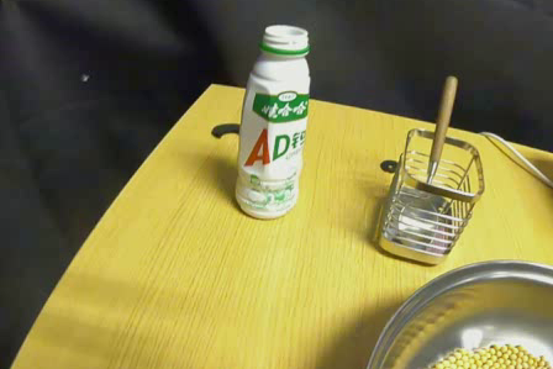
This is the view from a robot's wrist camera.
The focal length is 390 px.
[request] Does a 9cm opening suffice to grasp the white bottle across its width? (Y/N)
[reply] Y
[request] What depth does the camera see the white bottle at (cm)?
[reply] approx. 31.7cm
